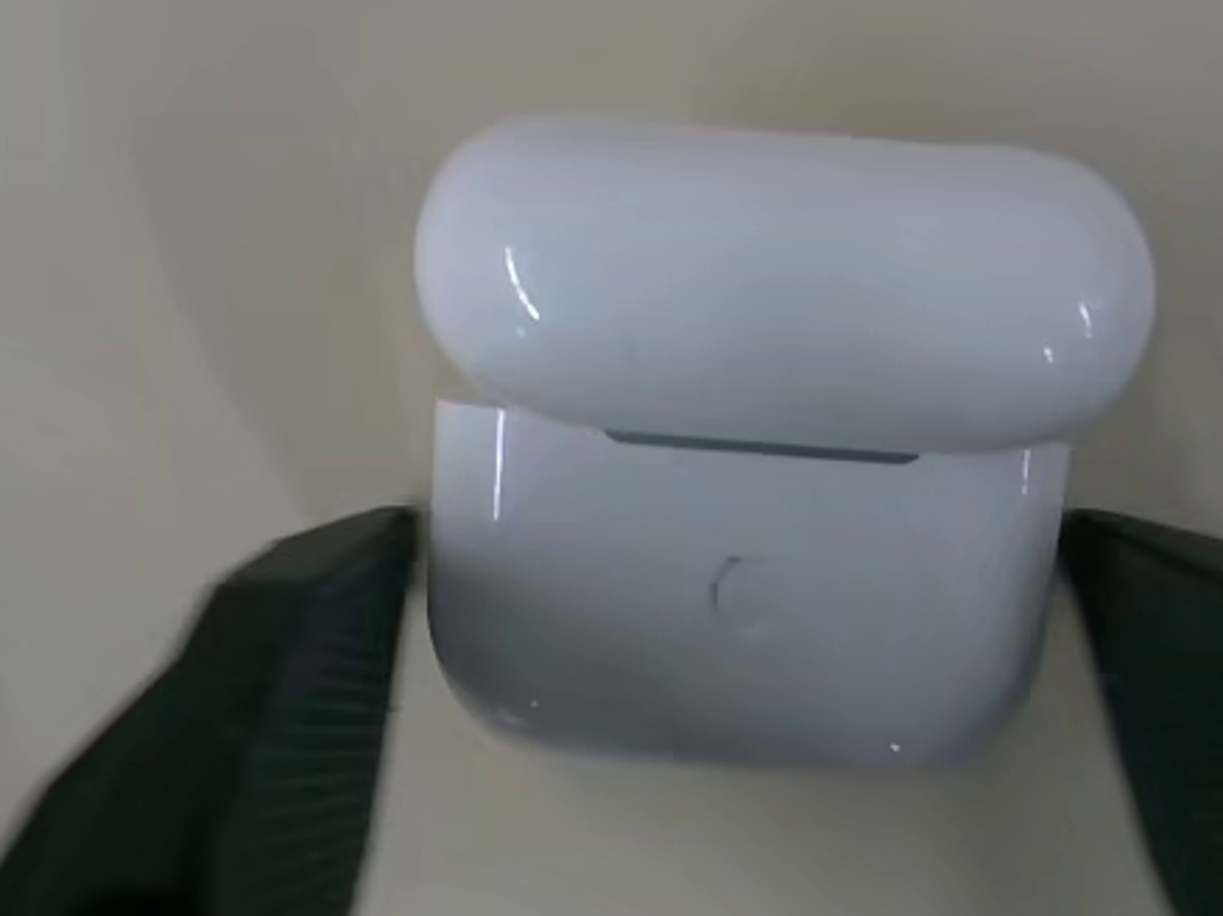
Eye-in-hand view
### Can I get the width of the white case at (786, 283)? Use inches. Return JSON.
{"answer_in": 2.0}

